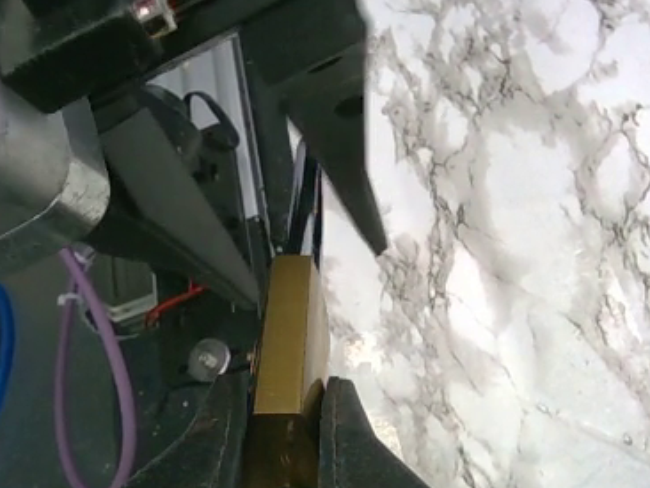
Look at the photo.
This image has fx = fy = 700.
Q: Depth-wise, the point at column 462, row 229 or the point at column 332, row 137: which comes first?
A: point at column 332, row 137
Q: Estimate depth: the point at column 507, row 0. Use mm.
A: 498
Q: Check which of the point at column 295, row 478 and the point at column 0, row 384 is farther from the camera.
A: point at column 0, row 384
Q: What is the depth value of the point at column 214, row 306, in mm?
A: 468
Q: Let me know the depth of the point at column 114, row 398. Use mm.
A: 467
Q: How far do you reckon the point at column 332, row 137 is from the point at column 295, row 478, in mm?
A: 87
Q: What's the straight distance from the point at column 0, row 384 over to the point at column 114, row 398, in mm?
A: 99
